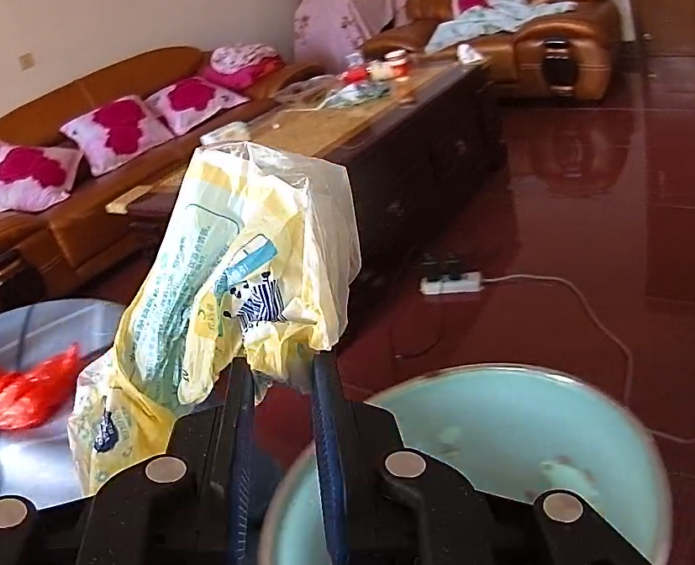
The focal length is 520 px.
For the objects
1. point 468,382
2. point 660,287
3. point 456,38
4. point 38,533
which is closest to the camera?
point 38,533

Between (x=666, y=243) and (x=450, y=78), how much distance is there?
0.92 metres

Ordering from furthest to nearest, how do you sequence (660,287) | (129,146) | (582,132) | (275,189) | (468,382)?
(129,146), (582,132), (660,287), (468,382), (275,189)

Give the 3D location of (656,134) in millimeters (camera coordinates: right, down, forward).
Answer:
(1379, -604, 1920)

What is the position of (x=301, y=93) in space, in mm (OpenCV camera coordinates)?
(-165, -713, 1875)

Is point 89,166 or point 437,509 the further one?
point 89,166

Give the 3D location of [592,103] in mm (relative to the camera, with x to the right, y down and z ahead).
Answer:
(1300, -886, 2379)

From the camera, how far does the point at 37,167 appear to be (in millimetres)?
2048

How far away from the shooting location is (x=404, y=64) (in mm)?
1822

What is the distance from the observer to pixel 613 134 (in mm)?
2013

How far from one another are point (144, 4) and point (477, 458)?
3500mm

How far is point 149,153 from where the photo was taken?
229.7cm

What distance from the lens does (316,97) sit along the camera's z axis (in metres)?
1.83

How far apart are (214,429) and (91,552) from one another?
1.48 inches

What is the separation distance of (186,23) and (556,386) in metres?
3.59

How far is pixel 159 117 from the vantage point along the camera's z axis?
8.212ft

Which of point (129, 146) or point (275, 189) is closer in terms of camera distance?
point (275, 189)

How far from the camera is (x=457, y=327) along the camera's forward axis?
1.30 m

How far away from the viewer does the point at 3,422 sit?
36.3cm

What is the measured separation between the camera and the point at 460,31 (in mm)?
2560

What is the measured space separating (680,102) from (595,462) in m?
2.60

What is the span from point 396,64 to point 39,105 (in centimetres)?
191.3

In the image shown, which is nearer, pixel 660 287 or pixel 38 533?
pixel 38 533
